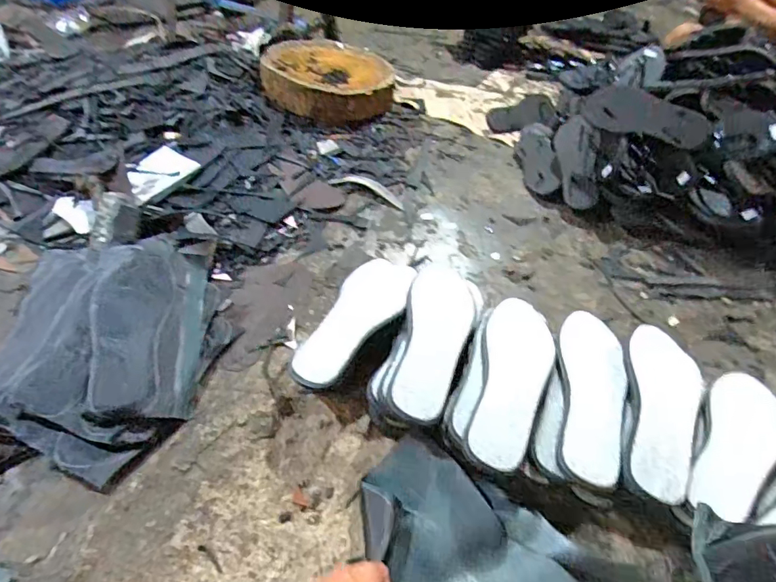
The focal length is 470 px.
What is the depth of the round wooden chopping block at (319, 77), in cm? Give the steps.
Endpoints: (259, 69), (393, 94)
Real size ≈ 37.9 cm
Apparent size = √((393 - 259)² + (94 - 69)²) = 136 px
Depth = focal length · real size / apparent size = 470 · 37.9 / 136 = 131.0 cm
